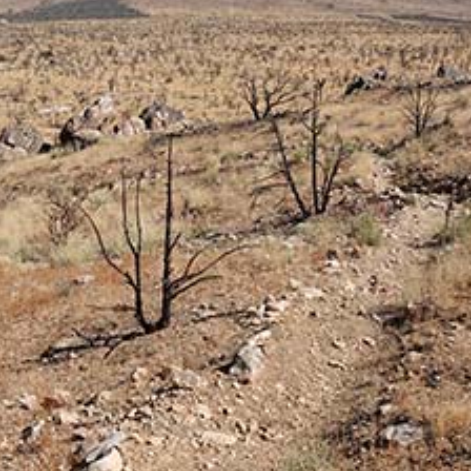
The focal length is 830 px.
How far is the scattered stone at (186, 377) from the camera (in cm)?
730.9
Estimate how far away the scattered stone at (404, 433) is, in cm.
622.3
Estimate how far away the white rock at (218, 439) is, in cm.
646.9
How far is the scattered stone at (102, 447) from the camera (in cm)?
621.9
